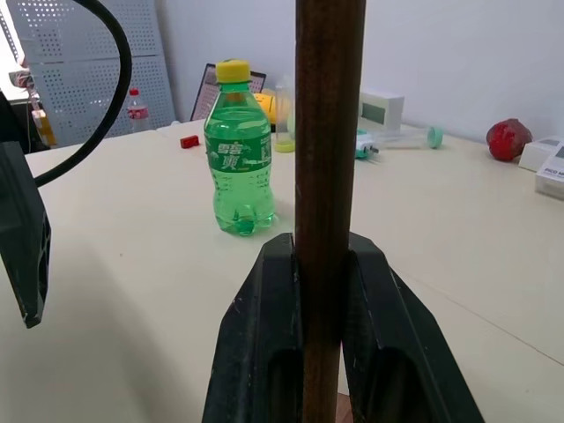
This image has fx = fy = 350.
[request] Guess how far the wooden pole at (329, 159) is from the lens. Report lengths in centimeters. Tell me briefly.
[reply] Around 7.0 centimeters.
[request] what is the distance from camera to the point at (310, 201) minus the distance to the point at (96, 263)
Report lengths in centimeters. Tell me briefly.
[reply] About -25.0 centimeters.
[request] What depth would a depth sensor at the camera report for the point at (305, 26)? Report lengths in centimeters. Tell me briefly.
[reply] Around 6.4 centimeters.
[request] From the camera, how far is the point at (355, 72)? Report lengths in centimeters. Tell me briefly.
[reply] The point at (355, 72) sits about 6.7 centimeters away.
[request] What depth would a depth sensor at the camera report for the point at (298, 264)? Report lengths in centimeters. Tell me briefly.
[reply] I'd say 7.8 centimeters.
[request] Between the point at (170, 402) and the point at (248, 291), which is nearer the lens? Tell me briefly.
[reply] The point at (248, 291), I think.
